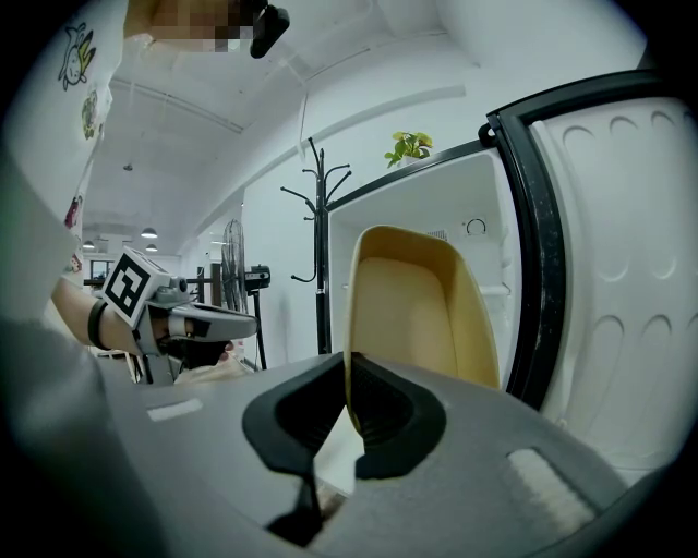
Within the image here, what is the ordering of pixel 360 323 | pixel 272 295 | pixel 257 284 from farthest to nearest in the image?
pixel 272 295
pixel 257 284
pixel 360 323

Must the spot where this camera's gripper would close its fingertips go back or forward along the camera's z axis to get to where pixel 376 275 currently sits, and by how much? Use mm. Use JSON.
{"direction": "forward", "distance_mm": 57}

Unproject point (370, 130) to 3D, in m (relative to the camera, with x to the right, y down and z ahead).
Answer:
(0.136, -0.930, 0.866)

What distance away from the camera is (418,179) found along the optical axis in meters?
0.246

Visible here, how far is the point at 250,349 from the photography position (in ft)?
5.101

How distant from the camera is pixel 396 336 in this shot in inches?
5.73

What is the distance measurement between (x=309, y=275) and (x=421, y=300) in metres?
0.965

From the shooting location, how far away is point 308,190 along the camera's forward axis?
1.087 m

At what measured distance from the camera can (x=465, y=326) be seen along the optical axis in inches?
5.56

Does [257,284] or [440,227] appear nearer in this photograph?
[440,227]

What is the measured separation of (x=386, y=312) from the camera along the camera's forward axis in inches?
6.01

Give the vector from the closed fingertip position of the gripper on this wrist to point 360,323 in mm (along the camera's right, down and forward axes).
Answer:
(17, -8, 37)

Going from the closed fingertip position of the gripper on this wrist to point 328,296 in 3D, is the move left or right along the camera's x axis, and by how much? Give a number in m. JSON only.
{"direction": "left", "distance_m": 0.045}

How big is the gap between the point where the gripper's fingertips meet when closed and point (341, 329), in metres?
0.331

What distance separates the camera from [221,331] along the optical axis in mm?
146

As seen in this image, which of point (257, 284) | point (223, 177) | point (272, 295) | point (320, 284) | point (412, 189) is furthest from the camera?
point (223, 177)

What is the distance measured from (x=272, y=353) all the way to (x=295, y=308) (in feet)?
1.892

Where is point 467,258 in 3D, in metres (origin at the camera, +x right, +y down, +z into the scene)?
(0.287, -0.035, 0.350)

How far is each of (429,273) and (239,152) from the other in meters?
2.668

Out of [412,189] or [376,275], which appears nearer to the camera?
[376,275]

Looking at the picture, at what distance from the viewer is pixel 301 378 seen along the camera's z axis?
2.77 inches

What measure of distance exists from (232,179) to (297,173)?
1.209 m

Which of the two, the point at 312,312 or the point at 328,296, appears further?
the point at 312,312

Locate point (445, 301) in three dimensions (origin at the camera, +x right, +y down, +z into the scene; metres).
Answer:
(0.105, 0.031, 0.163)

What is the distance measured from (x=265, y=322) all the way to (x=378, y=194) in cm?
143.0

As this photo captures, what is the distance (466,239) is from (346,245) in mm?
310

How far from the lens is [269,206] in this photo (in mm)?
1335
